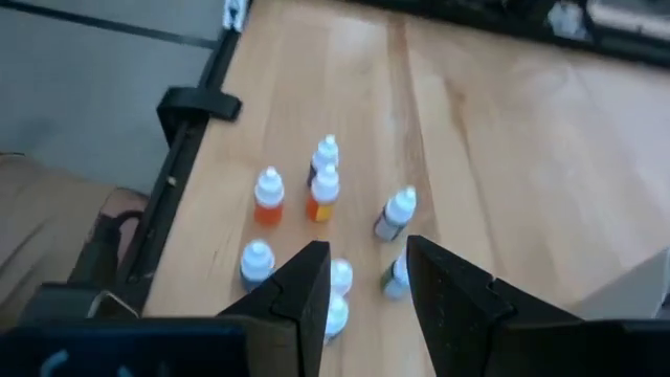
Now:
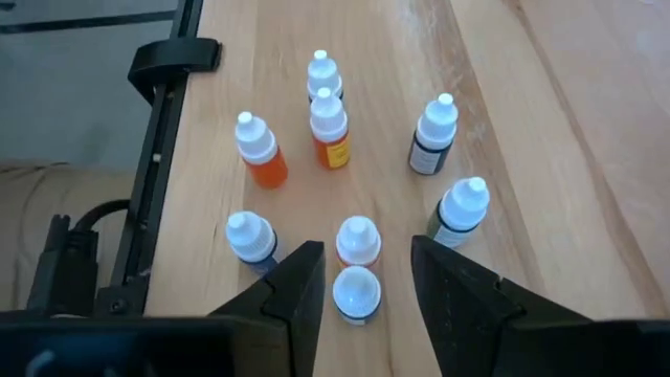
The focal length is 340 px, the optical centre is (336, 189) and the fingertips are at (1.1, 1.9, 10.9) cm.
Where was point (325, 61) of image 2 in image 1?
[332, 144]
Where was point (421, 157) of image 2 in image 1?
[384, 228]
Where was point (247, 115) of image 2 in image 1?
[274, 172]
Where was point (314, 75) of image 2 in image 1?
[321, 152]
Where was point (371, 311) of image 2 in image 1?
[338, 331]
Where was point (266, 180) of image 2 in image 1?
[267, 221]
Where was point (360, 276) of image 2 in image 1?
[337, 303]
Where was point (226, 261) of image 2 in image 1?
[221, 279]
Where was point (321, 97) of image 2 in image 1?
[327, 171]
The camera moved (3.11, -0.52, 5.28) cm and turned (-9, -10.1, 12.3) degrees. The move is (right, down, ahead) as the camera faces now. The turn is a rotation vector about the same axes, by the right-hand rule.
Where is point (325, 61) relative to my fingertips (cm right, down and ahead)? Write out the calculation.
In image 1: (332, 144)
Lens distortion: small
Without the rotation = (332, 144) rotated by (9, 10.1, -12.3) degrees = (377, 83)
Shift in x = 377 − 325 = 52 px
Pixels from centre = 377 − 336 = 41 px
Depth = (focal length × move right − pixels from centre × move ahead) / shift = (340 × 3.11 − 41 × 5.28) / 52 = (1057.4 − 216.48) / 52 = 840.92 / 52 = 16.2 cm
Right of the camera = (x − centre x) × depth / focal length = (325 − 336) × 16.2 / 340 = -0.5 cm
Down from the camera = (y − centre y) × depth / focal length = (61 − 189) × 16.2 / 340 = -6.1 cm
Offset = (right, down, depth) − fingertips = (-0.5, -6.1, 16.2) − (1.1, 1.9, 10.9) = (-1.6, -8.0, 5.3) cm
Between the fingers? no
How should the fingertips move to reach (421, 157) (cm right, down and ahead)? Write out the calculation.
In image 1: (384, 228)
Lens distortion: small
Without the rotation = (384, 228) rotated by (9, 10.1, -12.3) degrees = (449, 157)
Shift in x = 449 − 421 = 28 px
Pixels from centre = 449 − 336 = 113 px
Depth = (focal length × move right − pixels from centre × move ahead) / shift = (340 × 3.11 − 113 × 5.28) / 28 = (1057.4 − 596.64) / 28 = 460.76 / 28 = 16.5 cm
Right of the camera = (x − centre x) × depth / focal length = (421 − 336) × 16.5 / 340 = 4.1 cm
Down from the camera = (y − centre y) × depth / focal length = (157 − 189) × 16.5 / 340 = -1.6 cm
Offset = (right, down, depth) − fingertips = (4.1, -1.6, 16.5) − (1.1, 1.9, 10.9) = (3.0, -3.5, 5.6) cm
Between the fingers? no
